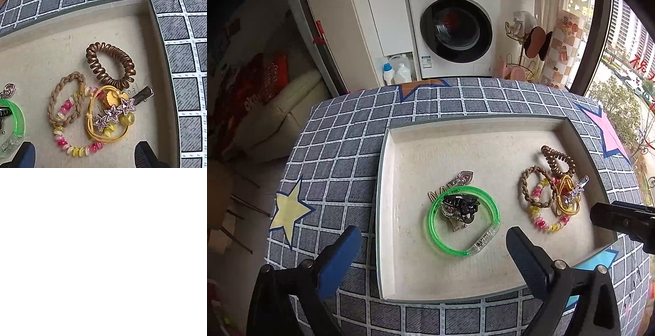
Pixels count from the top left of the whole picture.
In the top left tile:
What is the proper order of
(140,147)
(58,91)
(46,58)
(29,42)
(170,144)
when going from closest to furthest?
(140,147), (170,144), (58,91), (46,58), (29,42)

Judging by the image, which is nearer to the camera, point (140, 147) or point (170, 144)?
point (140, 147)

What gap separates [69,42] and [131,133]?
0.135 metres

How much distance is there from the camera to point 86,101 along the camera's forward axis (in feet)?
0.648

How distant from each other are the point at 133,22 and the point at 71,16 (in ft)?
0.244

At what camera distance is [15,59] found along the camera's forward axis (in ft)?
0.839

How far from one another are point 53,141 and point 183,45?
0.176 m

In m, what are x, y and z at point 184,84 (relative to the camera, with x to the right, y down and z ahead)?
(0.082, -0.001, 0.179)

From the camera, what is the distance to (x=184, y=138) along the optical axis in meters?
0.162

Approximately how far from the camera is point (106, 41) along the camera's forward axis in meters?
0.219

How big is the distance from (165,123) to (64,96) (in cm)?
11.1

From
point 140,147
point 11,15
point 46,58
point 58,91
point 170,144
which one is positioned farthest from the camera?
point 11,15

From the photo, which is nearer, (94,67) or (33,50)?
(94,67)

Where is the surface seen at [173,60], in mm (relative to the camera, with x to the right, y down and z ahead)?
(74, -25, 191)

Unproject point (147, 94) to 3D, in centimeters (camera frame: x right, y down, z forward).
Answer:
(4.0, 0.9, 17.0)

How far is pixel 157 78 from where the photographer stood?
0.609 feet

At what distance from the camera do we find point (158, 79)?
185mm

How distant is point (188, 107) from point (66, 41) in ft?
0.540

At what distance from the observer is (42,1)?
0.287m

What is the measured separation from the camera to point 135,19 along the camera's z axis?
8.60 inches

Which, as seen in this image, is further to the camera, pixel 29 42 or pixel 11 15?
pixel 11 15

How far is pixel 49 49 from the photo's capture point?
0.790 ft

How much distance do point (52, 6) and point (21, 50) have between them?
0.086 m
